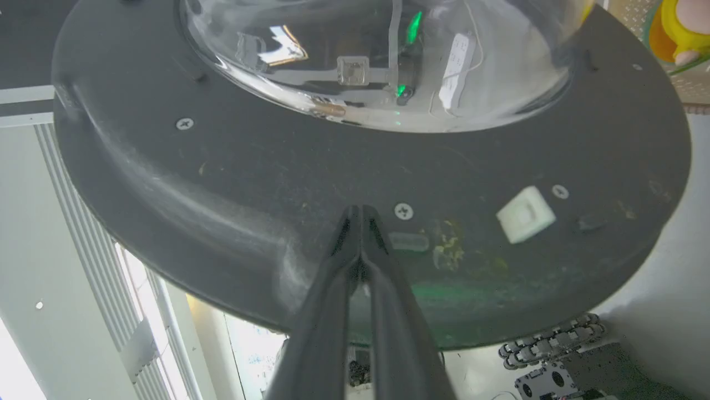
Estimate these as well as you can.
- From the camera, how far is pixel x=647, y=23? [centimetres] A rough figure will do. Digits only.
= 34
